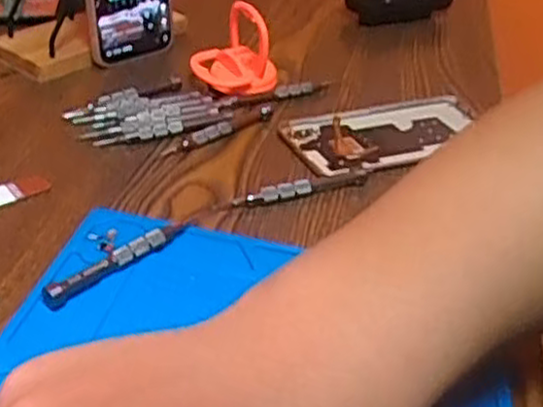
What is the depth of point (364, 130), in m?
0.53
